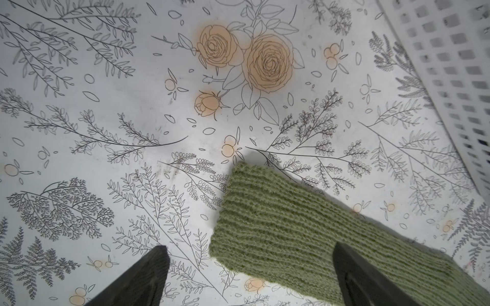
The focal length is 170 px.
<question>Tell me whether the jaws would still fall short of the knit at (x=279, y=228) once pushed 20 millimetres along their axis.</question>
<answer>Yes</answer>
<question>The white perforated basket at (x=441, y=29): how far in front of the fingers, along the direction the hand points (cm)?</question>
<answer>6.3 centimetres</answer>
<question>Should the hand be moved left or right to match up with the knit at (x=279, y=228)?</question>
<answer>Right</answer>
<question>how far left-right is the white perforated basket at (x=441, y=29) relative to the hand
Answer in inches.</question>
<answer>Right 4.6 inches</answer>
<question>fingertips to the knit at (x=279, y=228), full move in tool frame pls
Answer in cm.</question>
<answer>Right 2.9 centimetres / down 4.1 centimetres / forward 5.0 centimetres</answer>
